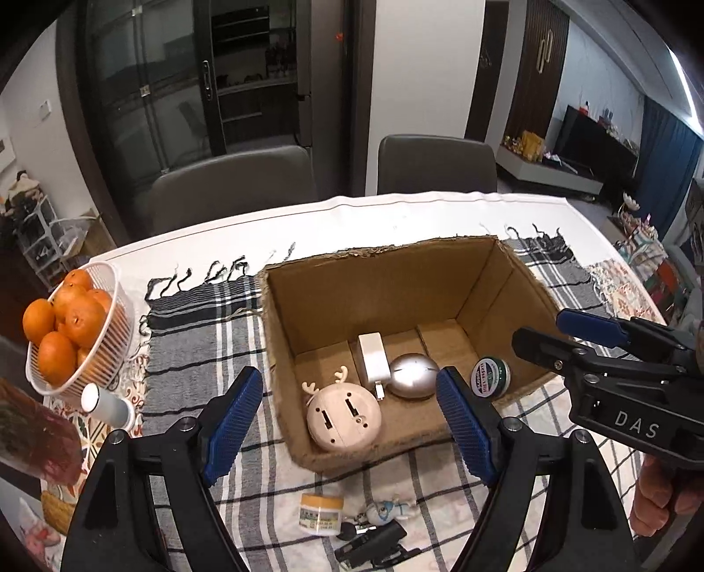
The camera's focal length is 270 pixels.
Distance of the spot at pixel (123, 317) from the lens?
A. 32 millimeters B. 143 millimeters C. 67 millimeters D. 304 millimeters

D

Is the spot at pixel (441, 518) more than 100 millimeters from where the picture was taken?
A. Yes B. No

A

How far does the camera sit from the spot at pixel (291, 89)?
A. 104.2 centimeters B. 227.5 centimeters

B

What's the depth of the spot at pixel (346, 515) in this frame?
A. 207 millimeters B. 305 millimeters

A

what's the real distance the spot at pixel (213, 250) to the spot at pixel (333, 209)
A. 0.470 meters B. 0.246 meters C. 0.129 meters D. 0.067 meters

B

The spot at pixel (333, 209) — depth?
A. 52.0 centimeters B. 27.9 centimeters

A

